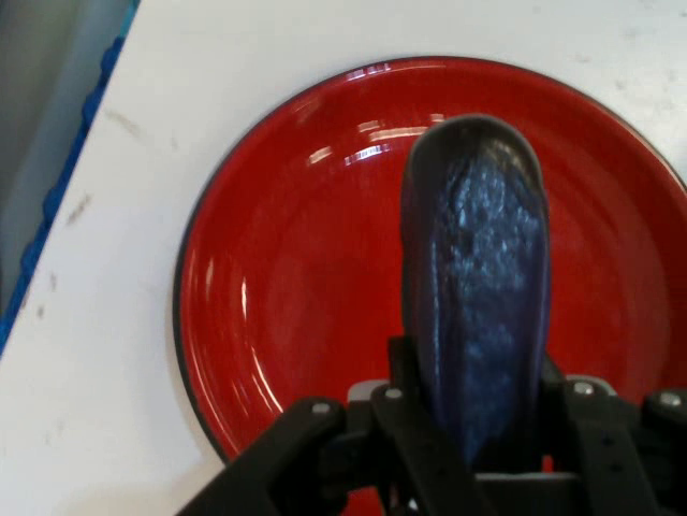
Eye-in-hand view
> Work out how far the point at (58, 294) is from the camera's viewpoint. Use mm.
315 millimeters
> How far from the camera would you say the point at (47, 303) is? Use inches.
12.3 inches
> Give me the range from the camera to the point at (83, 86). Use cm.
64.7 centimeters
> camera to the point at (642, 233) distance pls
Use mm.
313 millimeters
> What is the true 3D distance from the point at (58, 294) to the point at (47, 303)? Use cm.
0.7 centimeters
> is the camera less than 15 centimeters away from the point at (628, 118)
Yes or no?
No
